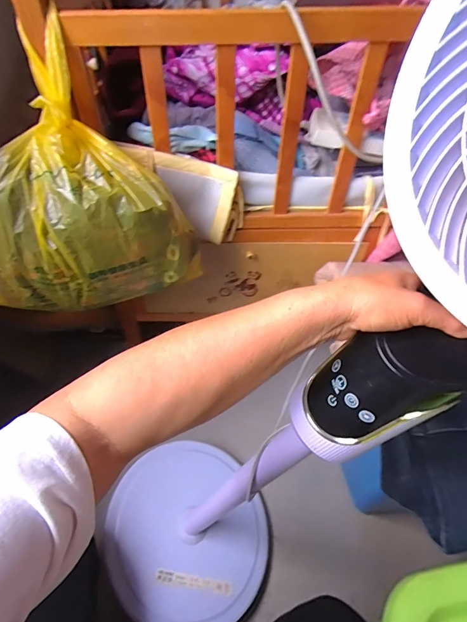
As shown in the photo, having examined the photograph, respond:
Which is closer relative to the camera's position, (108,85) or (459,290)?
(459,290)

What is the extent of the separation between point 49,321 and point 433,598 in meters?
0.814

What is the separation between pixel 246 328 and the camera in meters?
0.281

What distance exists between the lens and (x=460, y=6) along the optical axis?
19.0 cm

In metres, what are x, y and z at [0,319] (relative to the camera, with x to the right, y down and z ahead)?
(-0.502, 0.018, 0.749)

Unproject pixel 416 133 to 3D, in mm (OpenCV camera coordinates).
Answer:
(114, -111, 217)

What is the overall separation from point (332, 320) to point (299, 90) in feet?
1.344

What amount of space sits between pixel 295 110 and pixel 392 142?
37.2 cm

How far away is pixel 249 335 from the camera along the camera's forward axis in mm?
278

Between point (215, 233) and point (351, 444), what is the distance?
0.444m

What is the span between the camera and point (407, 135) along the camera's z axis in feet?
0.722

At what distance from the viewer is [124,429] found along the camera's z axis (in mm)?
265

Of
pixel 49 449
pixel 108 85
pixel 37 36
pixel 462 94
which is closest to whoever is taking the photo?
pixel 462 94

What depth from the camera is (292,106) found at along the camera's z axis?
53.1 cm

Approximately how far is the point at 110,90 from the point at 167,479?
2.617 feet

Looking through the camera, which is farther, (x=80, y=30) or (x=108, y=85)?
(x=108, y=85)

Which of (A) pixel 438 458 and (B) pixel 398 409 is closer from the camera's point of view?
(B) pixel 398 409

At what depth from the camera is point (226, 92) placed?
0.518 m

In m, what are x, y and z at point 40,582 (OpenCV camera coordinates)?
(-0.113, 0.158, 0.216)

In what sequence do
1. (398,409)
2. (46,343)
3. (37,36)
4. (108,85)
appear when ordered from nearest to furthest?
(398,409) < (37,36) < (108,85) < (46,343)

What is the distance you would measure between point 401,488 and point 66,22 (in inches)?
31.17

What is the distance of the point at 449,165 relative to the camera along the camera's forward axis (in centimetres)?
20.4

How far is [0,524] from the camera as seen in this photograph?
0.636 feet
